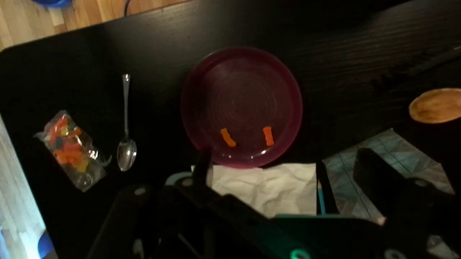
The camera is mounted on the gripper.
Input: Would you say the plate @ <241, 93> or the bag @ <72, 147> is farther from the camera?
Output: the bag
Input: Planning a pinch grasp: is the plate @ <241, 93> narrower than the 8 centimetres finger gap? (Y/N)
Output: N
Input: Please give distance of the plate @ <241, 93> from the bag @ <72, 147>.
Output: 32.7 centimetres
